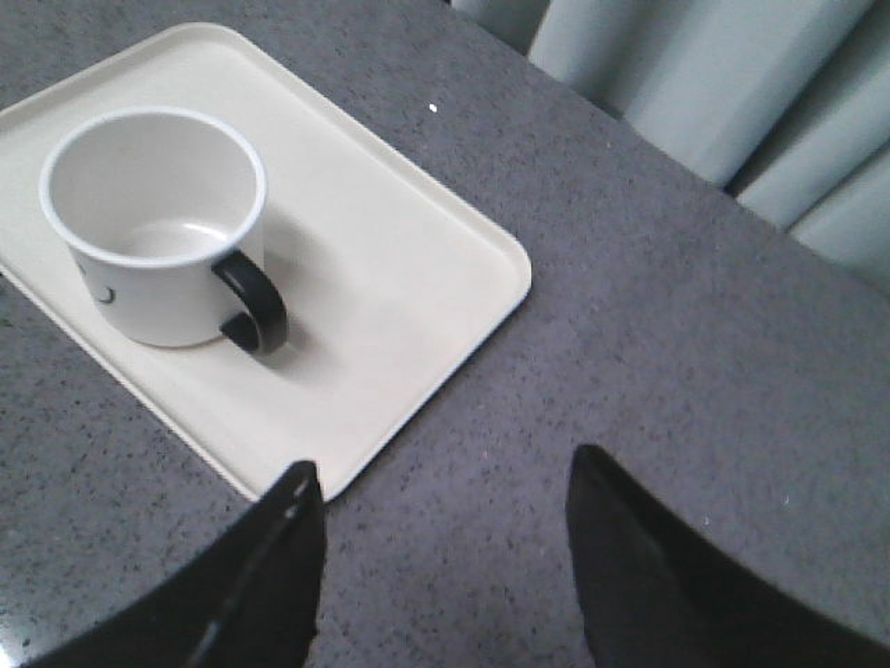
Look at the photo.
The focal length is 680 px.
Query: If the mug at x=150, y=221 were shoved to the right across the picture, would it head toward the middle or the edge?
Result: the middle
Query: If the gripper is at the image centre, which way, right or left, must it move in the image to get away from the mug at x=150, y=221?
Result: right
